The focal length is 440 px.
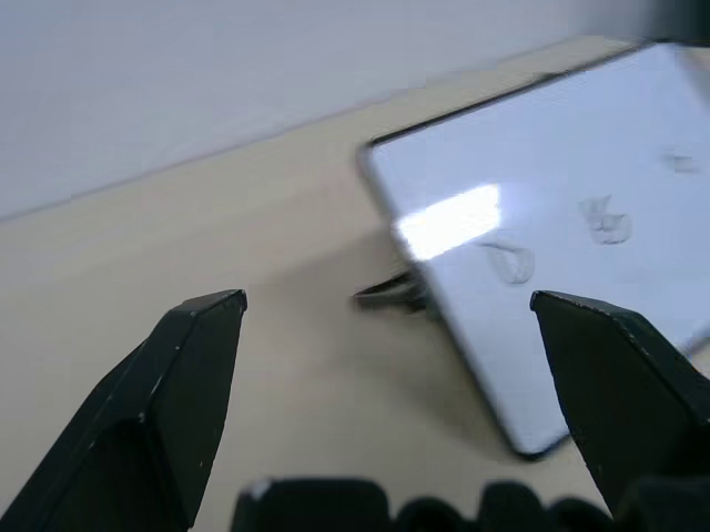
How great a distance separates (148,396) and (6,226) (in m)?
0.547

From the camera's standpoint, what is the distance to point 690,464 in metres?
0.061

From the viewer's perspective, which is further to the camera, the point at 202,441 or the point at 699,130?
the point at 699,130

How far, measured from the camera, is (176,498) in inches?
2.61

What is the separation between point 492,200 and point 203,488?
216 mm

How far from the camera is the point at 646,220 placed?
0.271m

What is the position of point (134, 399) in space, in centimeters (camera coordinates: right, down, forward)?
(-3.1, 1.8, 6.0)

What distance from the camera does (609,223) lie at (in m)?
0.264

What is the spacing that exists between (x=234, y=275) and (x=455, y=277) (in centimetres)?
19.4

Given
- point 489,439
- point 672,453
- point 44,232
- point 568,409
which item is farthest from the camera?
point 44,232

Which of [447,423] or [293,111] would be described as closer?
[447,423]

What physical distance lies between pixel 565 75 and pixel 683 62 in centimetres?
10.7

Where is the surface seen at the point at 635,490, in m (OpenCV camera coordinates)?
(0.034, 0.027, 0.052)

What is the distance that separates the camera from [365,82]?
0.534 metres

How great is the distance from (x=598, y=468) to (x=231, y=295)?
0.258ft

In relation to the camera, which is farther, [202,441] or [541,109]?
[541,109]

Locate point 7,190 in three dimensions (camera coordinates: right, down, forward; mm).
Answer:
(-343, -77, 425)

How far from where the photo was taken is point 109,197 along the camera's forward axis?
1.610ft

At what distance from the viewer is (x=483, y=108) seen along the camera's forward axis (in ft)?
0.868

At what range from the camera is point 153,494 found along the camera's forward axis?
0.065 meters

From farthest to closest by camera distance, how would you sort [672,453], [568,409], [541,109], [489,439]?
[541,109], [489,439], [568,409], [672,453]

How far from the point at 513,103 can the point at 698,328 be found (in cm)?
17.7

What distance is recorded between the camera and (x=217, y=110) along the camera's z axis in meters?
0.470
